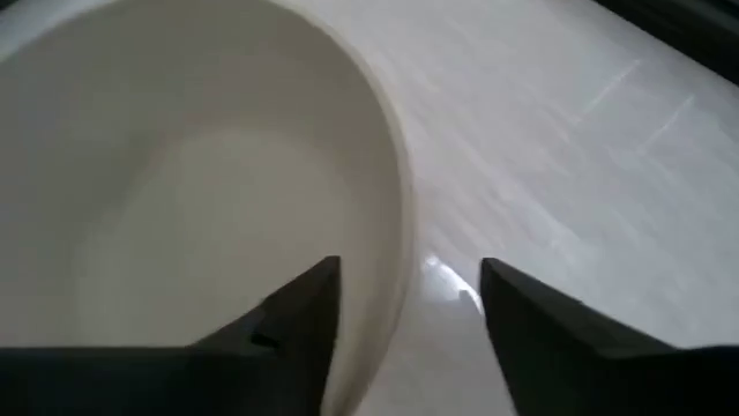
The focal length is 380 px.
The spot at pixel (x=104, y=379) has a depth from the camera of 3.4 cm.
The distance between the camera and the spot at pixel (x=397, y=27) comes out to 24.9 cm.
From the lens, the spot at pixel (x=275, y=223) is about 17.7 cm away.
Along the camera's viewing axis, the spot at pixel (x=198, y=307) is 16.8 cm out.
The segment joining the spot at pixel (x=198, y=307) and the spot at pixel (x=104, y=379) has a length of 14.6 cm.
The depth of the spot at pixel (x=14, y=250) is 15.2 cm.
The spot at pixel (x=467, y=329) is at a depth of 16.8 cm.
